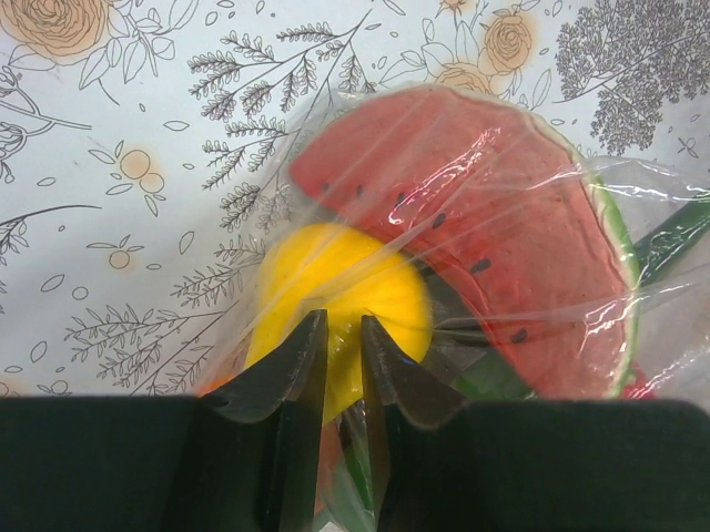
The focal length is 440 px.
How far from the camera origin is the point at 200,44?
7.21 inches

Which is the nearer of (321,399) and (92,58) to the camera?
(321,399)

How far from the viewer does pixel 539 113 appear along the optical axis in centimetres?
23.3

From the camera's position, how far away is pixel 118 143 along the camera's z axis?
18.2 cm

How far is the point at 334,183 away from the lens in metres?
0.168

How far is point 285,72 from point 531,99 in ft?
0.429

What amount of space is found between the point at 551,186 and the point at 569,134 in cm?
12.7

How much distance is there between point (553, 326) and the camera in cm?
13.3

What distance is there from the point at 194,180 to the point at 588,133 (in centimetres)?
21.4

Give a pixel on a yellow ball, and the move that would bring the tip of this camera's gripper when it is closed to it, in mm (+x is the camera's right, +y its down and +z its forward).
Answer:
(343, 278), offset (0, -15, 3)

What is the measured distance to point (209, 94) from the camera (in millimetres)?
188

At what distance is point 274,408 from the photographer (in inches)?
2.71

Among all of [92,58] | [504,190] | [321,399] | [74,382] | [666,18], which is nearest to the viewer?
[321,399]

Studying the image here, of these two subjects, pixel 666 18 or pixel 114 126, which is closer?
pixel 114 126

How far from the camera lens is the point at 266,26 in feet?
0.619

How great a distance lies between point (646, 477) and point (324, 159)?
6.19 inches

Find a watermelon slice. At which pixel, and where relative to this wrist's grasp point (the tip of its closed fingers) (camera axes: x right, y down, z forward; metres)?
[488, 244], offset (0.048, -0.026, -0.007)

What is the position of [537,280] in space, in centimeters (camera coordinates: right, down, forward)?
(6.0, 0.3, 13.6)

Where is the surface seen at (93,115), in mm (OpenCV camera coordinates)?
(-104, -64, 178)
